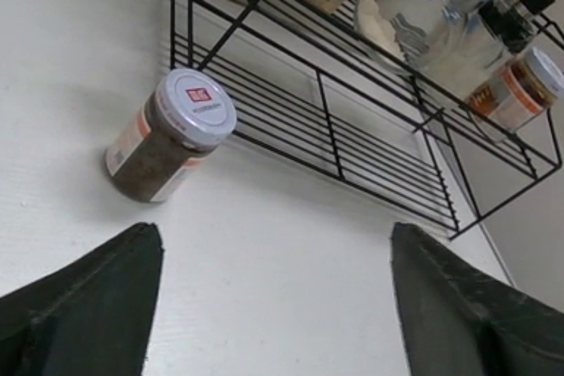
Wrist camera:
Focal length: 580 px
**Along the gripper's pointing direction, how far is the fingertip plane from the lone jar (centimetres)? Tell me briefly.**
About 18.5 cm along the axis.

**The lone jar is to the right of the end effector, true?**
No.

